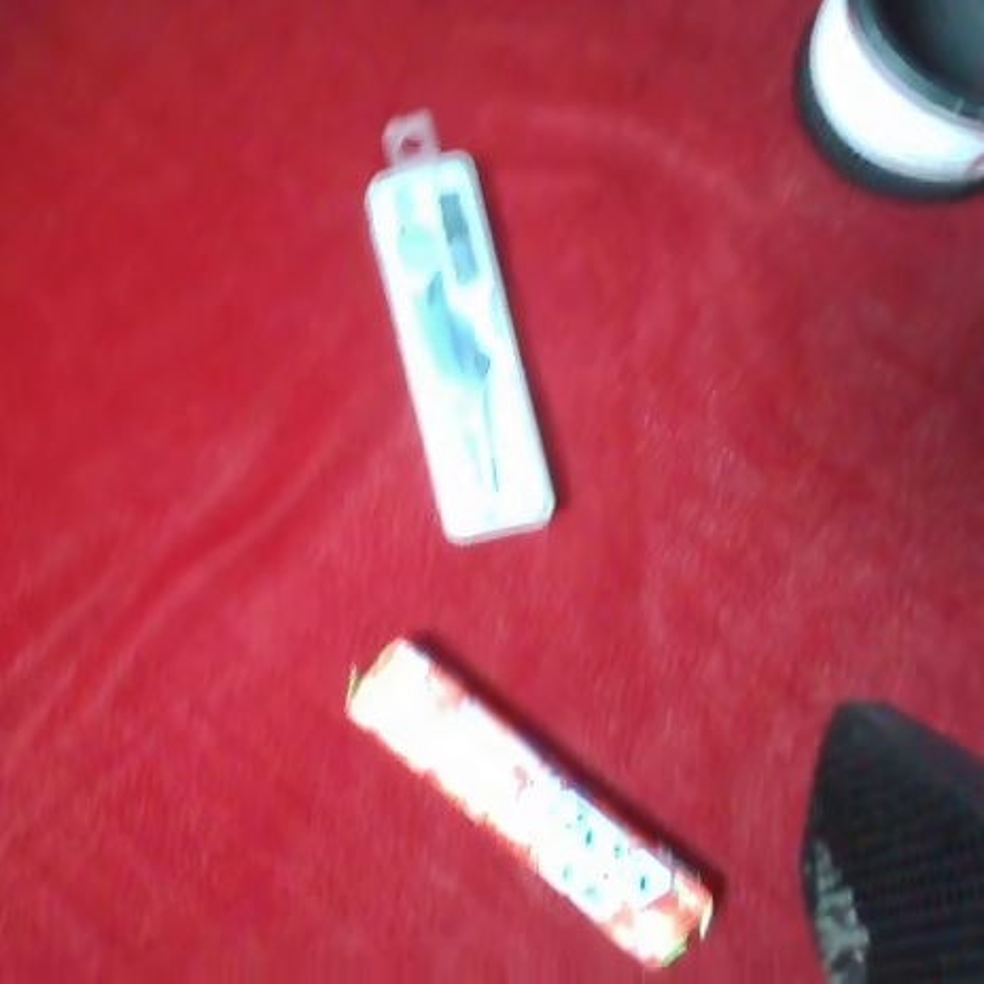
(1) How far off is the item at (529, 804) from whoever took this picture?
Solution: roughly 41.3 cm
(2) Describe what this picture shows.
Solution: A slim white case with a hanging tab and a long, brightly lit packet lie on a red cloth, with a dark and white round object in the top right corner and a dark, textured gripper finger at the lower right.
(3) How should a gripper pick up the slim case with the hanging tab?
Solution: Close gently across its narrow width near the middle, so that it stays balanced.
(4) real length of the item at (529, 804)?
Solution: roughly 13.3 cm
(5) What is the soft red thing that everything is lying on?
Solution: A red cloth
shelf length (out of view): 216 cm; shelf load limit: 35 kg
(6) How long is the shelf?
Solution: The shelf is 216 cm long.
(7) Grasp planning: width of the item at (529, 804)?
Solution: roughly 3.1 cm
